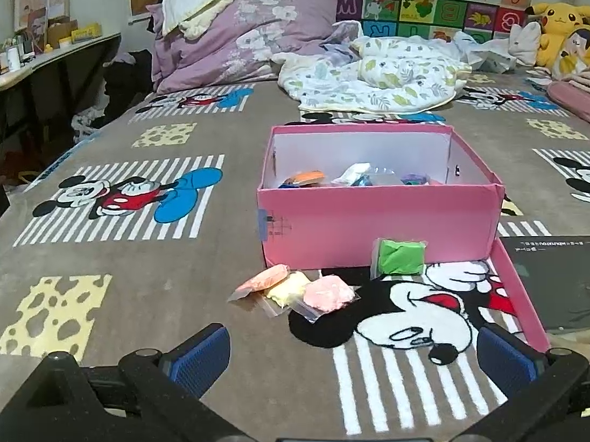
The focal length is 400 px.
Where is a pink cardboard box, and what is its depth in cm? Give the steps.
Pixel: (308, 228)
Edge pixels: (257, 198), (504, 192)
Span in pixels = sqrt((504 - 257)^2 + (198 - 192)^2) = 247 px
Real span: about 28.0 cm
Depth = focal length * real span / span in pixels = 400 * 28.0 / 247 = 45.3 cm
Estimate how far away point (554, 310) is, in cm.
38.8
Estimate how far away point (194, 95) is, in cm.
115.0
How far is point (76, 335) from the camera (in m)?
0.357
